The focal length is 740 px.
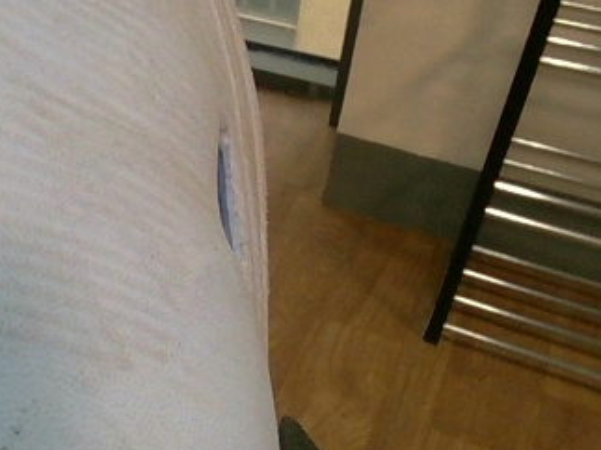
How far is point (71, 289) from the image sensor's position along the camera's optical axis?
64 millimetres

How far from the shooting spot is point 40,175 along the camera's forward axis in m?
0.07

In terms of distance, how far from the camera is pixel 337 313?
877 mm

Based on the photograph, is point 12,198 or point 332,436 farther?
point 332,436

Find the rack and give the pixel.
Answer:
(527, 80)

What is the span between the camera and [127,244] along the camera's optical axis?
6.9 centimetres

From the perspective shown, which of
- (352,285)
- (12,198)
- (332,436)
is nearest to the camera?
(12,198)

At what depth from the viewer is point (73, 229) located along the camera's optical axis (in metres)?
0.07

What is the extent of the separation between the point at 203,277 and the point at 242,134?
0.102ft

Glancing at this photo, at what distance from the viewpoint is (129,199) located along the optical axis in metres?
0.07

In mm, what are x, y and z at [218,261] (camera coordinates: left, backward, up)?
(9, -78, -4)

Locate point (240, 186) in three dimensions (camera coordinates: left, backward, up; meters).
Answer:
(0.008, -0.093, 0.005)

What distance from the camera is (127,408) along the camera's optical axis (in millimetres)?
64

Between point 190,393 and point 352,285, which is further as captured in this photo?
point 352,285

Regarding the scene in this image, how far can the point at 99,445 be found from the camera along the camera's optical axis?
0.201ft
